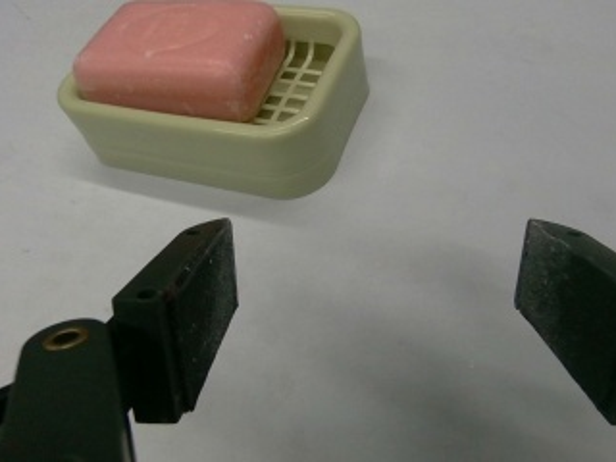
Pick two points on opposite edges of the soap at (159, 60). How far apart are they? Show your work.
Real size ≈ 8.2 cm
Endpoints: (76, 60), (280, 60)
Size in the image = 280 − 76 = 204 px
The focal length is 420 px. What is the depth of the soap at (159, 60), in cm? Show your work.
Depth = focal length × real size / size in the image = 420 × 8.2 / 204 = 16.9 cm
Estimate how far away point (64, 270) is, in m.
0.17
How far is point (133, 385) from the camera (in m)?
0.07
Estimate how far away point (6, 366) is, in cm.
14.5
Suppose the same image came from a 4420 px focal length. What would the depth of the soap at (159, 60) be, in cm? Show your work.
Depth = focal length × real size / size in the image = 4420 × 8.2 / 204 = 177.7 cm
